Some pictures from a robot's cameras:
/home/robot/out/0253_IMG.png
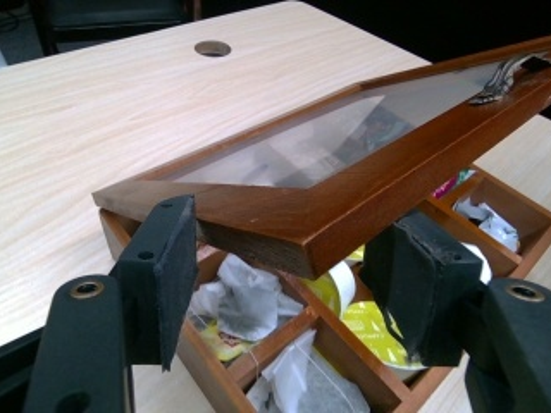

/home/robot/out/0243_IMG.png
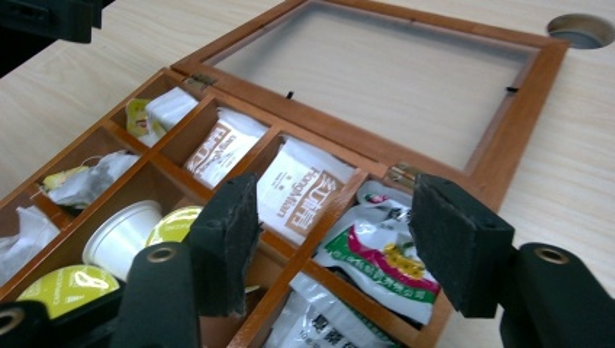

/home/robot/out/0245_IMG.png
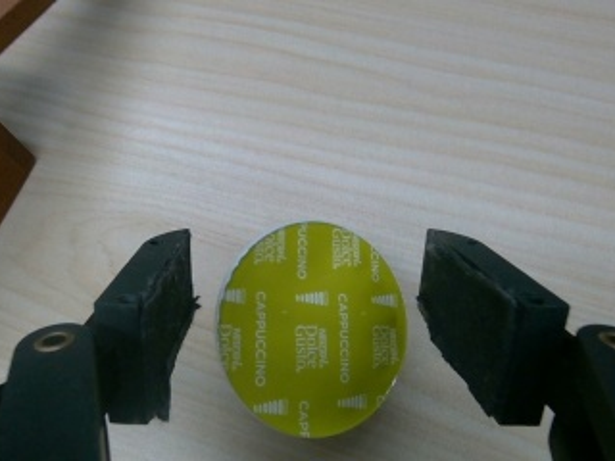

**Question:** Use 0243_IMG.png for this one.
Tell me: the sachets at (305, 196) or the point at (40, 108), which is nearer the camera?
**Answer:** The sachets at (305, 196), by the look of it.

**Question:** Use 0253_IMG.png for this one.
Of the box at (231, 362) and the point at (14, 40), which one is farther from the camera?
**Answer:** The point at (14, 40), I'd say.

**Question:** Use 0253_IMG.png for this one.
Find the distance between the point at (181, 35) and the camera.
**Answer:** Its depth is about 516 millimetres.

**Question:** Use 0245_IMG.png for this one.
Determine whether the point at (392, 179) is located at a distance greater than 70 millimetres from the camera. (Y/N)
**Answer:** Y

